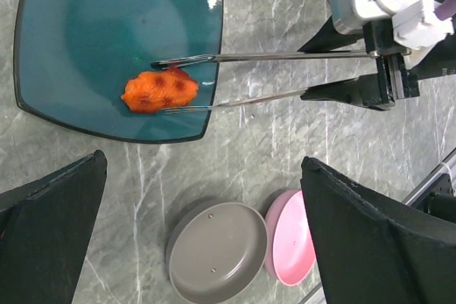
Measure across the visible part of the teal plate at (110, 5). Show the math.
True size: about 17.2 cm
Edges: (19, 7), (207, 54)
Size in the image = sqrt((207 - 19)^2 + (54 - 7)^2) = 194 px
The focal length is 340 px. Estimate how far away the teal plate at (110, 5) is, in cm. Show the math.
Distance from the camera = focal length * true size / size in the image = 340 * 17.2 / 194 = 30.1 cm
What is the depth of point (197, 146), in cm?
36.7
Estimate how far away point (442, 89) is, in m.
0.716
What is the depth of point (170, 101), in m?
0.319
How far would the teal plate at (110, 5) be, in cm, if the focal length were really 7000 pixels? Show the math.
Distance from the camera = focal length * true size / size in the image = 7000 * 17.2 / 194 = 620.6 cm
